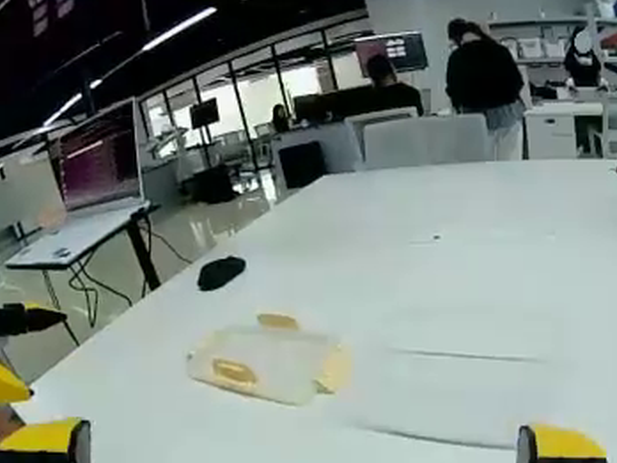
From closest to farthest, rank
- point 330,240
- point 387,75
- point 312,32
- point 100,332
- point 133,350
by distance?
point 133,350 → point 100,332 → point 330,240 → point 387,75 → point 312,32

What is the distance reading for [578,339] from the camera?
1.011 feet

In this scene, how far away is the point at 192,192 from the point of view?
5.167 meters

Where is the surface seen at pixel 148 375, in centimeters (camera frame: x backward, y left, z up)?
(-42.8, 20.8, -18.6)

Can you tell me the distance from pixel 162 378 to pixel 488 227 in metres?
0.586

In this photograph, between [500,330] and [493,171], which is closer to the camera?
[500,330]

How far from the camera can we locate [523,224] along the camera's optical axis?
604 mm

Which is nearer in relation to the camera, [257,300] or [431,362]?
[431,362]

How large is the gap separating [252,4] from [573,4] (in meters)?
4.325

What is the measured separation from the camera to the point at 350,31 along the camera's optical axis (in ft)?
16.313

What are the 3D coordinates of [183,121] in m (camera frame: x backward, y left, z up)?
(-5.515, 1.966, 1.759)

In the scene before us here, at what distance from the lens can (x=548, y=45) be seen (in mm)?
3629

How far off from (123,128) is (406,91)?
1970 millimetres

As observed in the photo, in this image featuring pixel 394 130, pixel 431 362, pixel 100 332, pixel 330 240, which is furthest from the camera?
pixel 394 130

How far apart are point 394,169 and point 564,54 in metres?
4.321

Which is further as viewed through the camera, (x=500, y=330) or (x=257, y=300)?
(x=257, y=300)

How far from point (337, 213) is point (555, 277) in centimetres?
54.7

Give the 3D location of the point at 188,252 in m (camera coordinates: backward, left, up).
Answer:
(-3.350, 1.112, -0.195)

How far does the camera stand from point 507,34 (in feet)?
12.803

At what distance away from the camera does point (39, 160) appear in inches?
169.61

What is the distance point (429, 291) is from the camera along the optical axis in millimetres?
481

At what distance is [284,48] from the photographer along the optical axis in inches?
207.39

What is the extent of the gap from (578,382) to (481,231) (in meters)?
0.389
